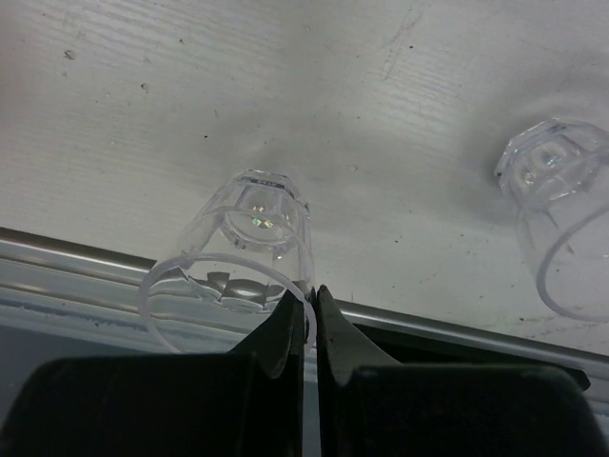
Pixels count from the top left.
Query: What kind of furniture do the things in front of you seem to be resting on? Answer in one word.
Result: Table
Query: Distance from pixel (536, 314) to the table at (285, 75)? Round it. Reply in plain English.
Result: I'd say 22 cm.
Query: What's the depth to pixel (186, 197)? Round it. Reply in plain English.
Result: It's 20 cm away.
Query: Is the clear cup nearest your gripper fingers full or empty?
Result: It looks empty.
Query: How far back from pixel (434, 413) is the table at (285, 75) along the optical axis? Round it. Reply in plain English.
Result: Depth difference is 13 cm.
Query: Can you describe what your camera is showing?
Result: Two clear plastic cups are on a pale, scuffed surface with a metallic edge, and the dark fingers of a gripper reach in from the bottom, close to one of the cups.
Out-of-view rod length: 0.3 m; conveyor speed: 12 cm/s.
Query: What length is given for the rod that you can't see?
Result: The rod's length is given as 0.3 m.
